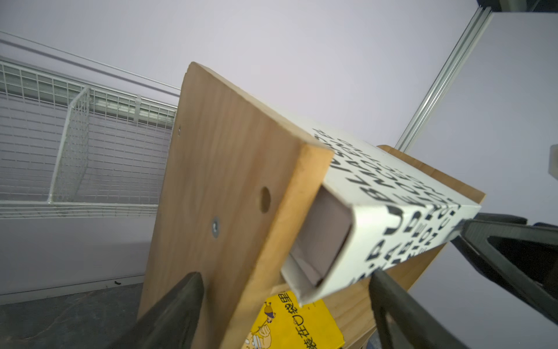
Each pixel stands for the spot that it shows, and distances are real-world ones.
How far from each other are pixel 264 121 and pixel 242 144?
0.017 metres

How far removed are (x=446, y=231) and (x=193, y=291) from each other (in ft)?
0.538

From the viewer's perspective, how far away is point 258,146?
0.234 feet

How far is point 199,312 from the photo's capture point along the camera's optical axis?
0.304ft

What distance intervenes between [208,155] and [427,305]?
85.1 centimetres

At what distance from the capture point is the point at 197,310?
0.090m

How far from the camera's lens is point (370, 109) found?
0.592 meters

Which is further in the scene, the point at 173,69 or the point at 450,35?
the point at 450,35

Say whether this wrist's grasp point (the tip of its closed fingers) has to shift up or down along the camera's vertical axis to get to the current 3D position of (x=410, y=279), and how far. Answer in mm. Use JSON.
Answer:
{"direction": "down", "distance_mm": 132}

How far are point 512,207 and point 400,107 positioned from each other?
1.300 feet

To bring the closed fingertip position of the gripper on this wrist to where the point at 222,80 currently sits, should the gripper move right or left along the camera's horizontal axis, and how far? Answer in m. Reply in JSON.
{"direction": "left", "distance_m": 0.033}

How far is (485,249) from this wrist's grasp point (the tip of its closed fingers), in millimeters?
172

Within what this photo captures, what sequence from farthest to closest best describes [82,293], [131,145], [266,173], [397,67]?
[397,67] > [82,293] > [131,145] > [266,173]

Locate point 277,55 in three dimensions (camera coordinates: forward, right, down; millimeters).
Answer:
(396, -11, -219)

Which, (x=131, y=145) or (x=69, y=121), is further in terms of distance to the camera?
(x=131, y=145)

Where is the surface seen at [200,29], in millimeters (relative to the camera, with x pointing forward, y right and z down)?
(326, -137, -222)

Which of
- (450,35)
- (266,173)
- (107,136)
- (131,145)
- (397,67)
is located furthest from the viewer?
(450,35)

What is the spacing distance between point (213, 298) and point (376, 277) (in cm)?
7.5

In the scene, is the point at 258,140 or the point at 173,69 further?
the point at 173,69

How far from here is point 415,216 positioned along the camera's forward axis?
0.085 m

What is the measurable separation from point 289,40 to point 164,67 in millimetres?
235

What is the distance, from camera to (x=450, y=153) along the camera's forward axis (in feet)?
2.128

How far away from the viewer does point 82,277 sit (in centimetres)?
42.1

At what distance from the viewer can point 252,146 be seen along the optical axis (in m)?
0.075

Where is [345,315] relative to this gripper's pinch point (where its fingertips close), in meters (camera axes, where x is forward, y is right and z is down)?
(0.247, 0.109, 0.184)

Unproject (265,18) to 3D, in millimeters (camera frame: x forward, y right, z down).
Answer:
(357, -32, -261)

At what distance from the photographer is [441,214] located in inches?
4.43
